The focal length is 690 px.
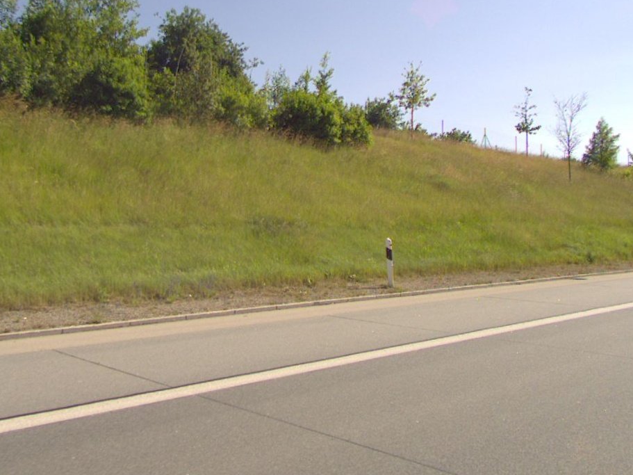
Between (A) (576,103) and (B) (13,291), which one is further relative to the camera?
(A) (576,103)

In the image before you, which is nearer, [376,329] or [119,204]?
[376,329]

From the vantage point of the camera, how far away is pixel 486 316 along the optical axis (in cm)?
1169

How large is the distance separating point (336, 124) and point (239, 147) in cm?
686

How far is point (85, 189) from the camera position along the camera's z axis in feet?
50.3

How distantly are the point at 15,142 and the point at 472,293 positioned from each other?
11.4m

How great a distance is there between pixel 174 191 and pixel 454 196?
13131 mm

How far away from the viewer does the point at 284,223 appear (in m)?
18.0

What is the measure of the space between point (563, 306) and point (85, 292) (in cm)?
856

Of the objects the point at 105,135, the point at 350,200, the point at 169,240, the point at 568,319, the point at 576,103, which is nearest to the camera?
the point at 568,319

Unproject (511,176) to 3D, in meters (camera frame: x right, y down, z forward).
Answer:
(9.24, -2.83, 35.13)

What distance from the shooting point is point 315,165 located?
82.2 ft

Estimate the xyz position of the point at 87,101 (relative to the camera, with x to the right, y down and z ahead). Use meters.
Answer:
(-7.13, -4.09, 20.65)

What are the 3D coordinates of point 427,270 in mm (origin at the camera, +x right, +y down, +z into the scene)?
(2897, 834, 19154)

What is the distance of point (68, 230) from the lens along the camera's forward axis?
43.8 feet

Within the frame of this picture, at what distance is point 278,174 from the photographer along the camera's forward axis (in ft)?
70.5

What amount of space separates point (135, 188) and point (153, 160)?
2369 mm

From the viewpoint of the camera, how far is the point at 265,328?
383 inches

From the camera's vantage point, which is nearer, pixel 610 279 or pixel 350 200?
pixel 610 279

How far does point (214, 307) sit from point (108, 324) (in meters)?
2.34

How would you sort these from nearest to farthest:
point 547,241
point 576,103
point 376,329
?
point 376,329
point 547,241
point 576,103

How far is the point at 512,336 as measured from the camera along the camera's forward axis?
32.0 feet

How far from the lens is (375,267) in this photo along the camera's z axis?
17657 millimetres
